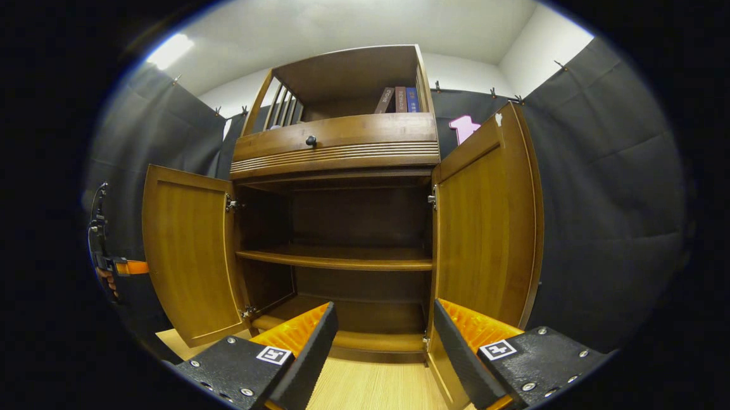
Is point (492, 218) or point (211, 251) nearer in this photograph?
point (492, 218)

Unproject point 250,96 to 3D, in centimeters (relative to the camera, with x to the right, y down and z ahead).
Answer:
(-85.2, -89.1, 110.0)

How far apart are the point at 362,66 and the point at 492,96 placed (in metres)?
0.97

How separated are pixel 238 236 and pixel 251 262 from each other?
13.0cm

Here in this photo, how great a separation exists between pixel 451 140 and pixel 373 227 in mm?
688

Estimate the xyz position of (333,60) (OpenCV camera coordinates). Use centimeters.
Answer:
(-14.4, -67.4, 62.6)

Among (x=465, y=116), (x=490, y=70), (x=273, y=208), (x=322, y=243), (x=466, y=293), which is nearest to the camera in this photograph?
(x=466, y=293)

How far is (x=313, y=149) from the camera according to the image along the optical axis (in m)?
0.47

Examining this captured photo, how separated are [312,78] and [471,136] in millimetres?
854

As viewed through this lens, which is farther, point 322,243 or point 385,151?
point 322,243

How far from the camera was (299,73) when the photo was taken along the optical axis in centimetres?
68.9

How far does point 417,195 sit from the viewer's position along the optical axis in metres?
0.81

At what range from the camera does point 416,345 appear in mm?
477

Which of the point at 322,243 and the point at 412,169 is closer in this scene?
the point at 412,169

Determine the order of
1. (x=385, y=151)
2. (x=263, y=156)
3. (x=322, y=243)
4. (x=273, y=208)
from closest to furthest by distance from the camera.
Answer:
(x=385, y=151) → (x=263, y=156) → (x=273, y=208) → (x=322, y=243)

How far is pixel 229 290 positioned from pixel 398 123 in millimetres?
730

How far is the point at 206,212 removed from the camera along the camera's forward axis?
441 mm

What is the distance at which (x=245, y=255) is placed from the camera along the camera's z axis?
1.700 ft

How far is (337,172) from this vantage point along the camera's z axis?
468 millimetres

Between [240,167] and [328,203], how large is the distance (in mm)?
434

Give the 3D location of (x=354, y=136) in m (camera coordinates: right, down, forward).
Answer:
(-0.028, -0.187, 0.461)

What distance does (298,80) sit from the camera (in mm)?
748

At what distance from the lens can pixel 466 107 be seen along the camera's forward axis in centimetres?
102.0
